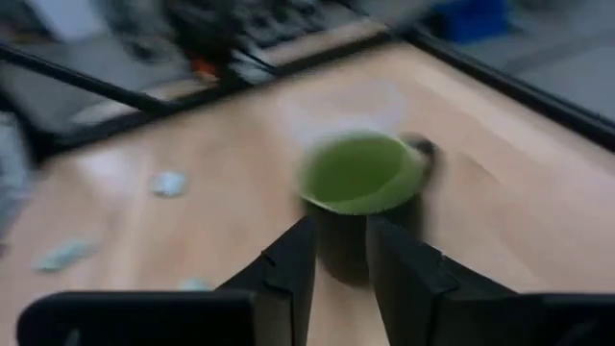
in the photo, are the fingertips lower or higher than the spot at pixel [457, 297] higher
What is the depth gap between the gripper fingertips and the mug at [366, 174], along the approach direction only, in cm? 13.6 cm
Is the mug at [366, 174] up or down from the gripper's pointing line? down
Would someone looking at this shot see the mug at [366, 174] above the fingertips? yes
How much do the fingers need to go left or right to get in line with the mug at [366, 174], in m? right by 0.035 m
